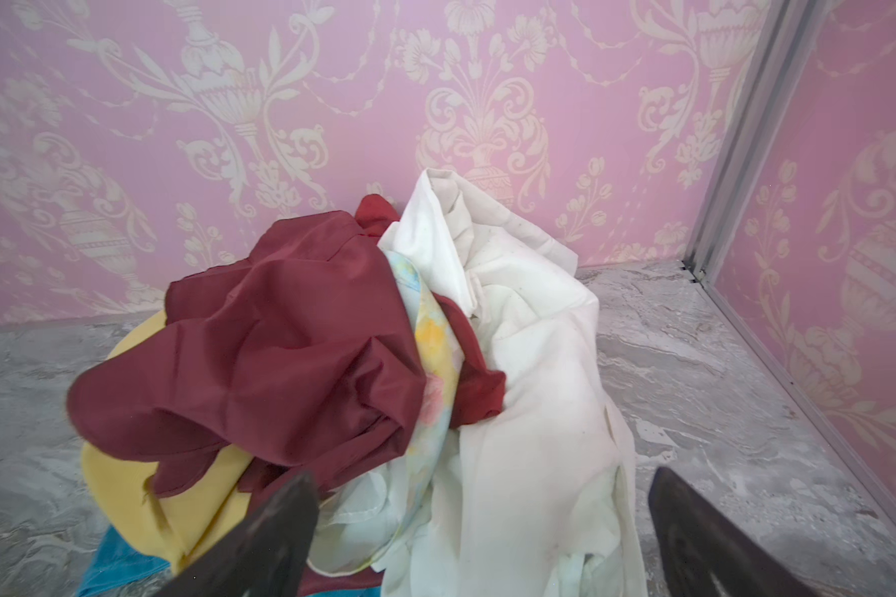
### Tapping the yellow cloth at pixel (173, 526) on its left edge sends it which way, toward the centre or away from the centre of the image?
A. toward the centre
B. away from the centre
A. toward the centre

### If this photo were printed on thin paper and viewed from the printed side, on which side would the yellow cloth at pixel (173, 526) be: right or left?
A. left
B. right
A. left

